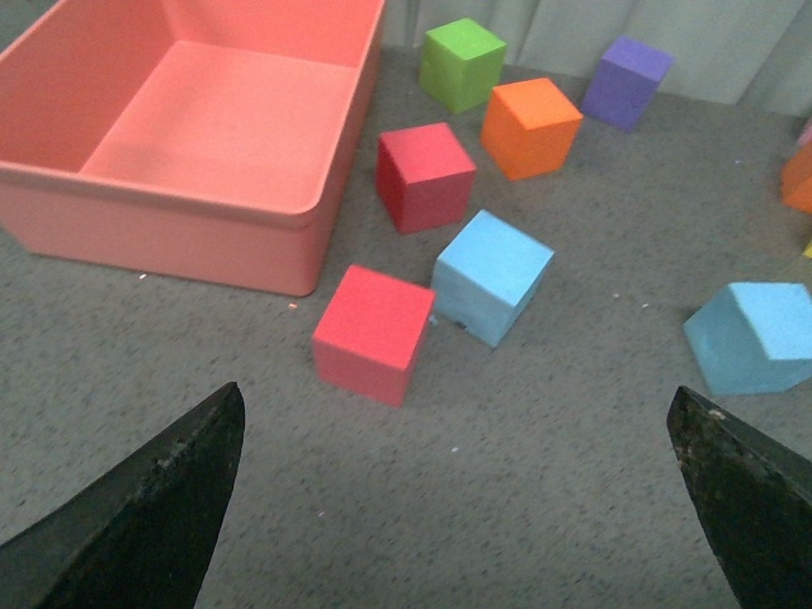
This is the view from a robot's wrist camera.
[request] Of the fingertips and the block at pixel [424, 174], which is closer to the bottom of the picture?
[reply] the fingertips
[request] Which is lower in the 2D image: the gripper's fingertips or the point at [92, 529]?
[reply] the point at [92, 529]
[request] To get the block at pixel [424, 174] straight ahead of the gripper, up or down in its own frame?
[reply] down
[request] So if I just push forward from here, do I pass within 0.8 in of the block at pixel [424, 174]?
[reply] no
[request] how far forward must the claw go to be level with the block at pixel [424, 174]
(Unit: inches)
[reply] 12.2 in
